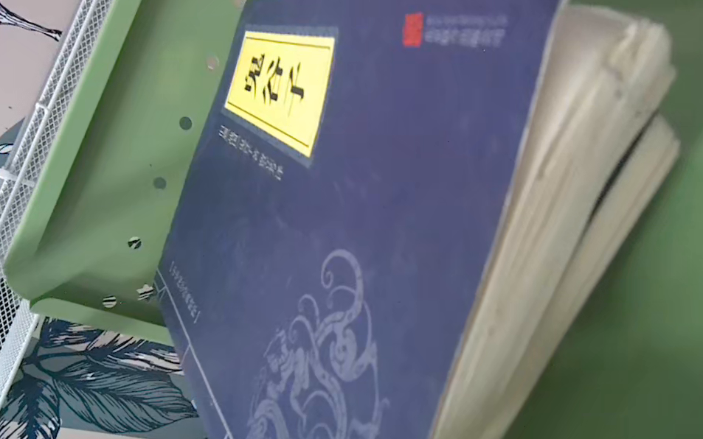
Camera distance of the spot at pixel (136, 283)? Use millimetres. That's 254 mm.
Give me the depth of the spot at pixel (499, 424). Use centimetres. Maybe 9.0 cm.
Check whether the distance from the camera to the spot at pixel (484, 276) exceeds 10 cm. no
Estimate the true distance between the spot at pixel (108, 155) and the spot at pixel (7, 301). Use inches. Just about 13.8 in.
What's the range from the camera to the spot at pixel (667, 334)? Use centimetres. The camera is 8.7 cm from the spot at pixel (667, 334).
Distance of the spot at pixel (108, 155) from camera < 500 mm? yes
